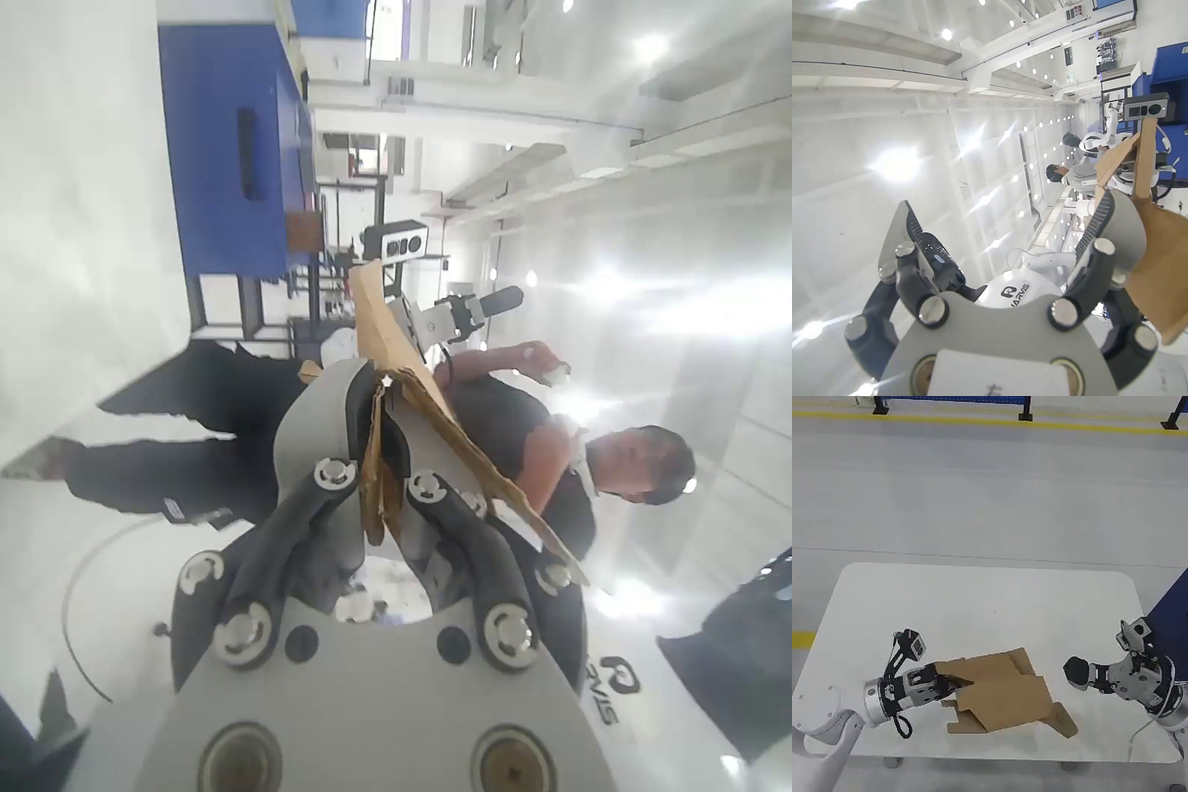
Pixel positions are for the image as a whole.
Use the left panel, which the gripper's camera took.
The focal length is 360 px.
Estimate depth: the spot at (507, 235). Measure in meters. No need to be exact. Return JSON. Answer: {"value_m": 7.03}
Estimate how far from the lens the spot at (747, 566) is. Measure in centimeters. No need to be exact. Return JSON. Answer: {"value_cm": 389}
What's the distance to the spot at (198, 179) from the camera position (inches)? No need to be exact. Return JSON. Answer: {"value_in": 23}
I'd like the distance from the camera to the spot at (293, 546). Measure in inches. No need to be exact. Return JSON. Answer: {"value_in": 3}
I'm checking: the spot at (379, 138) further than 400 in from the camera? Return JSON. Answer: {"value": false}
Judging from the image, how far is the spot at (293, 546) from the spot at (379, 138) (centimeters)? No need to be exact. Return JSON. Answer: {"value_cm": 744}
